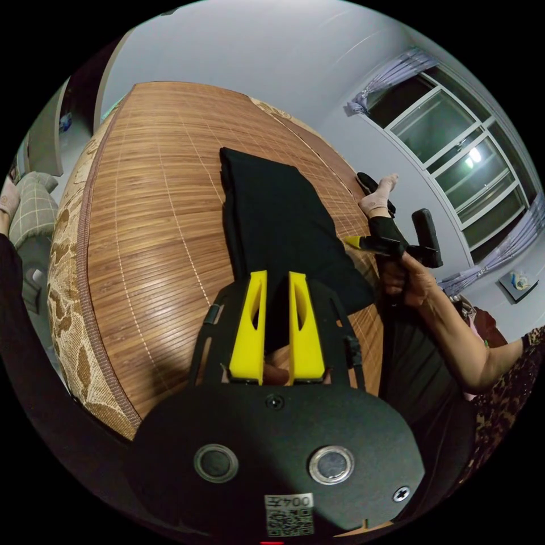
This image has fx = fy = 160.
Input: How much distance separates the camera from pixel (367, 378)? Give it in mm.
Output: Roughly 244 mm.
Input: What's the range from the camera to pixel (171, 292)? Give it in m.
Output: Roughly 0.138 m.
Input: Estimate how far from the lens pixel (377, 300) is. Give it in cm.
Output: Roughly 38.2 cm.
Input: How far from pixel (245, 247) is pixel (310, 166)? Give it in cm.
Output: Roughly 54.2 cm.
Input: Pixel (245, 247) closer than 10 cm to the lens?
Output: No.
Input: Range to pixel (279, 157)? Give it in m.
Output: Roughly 0.415 m.
